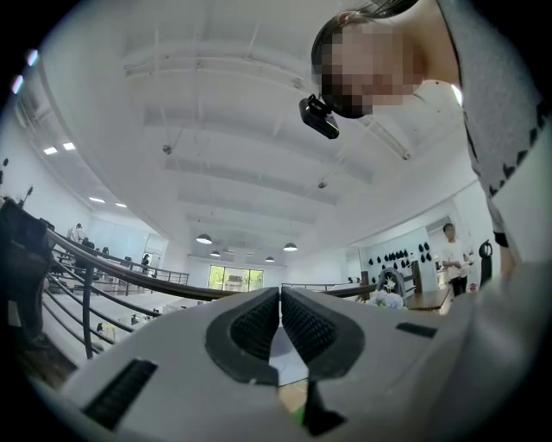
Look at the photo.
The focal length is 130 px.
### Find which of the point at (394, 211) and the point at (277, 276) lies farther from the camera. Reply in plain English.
Checking the point at (394, 211) against the point at (277, 276), the farther from the camera turns out to be the point at (277, 276).

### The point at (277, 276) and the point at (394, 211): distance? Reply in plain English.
Straight-line distance, the point at (277, 276) to the point at (394, 211): 6.19 meters.

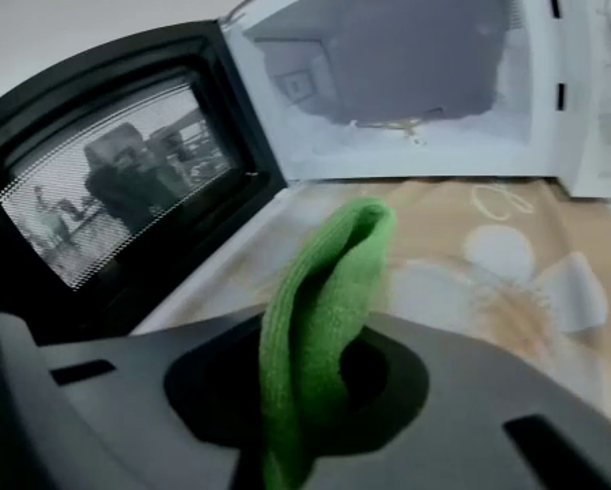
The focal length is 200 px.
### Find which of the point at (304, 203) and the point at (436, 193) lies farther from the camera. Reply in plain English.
Checking the point at (304, 203) against the point at (436, 193), the farther from the camera turns out to be the point at (304, 203).

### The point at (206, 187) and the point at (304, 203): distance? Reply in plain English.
Straight-line distance, the point at (206, 187) to the point at (304, 203): 0.12 meters.

